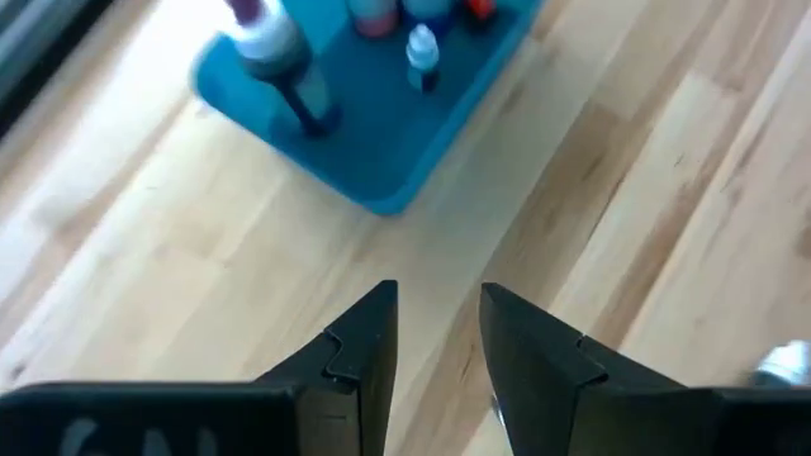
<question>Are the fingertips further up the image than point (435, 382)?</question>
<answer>yes</answer>
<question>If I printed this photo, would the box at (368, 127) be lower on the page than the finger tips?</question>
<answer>no</answer>
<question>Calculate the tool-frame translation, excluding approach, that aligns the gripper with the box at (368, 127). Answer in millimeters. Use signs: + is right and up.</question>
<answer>(-37, 28)</answer>
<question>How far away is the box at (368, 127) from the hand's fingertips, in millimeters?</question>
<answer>183</answer>
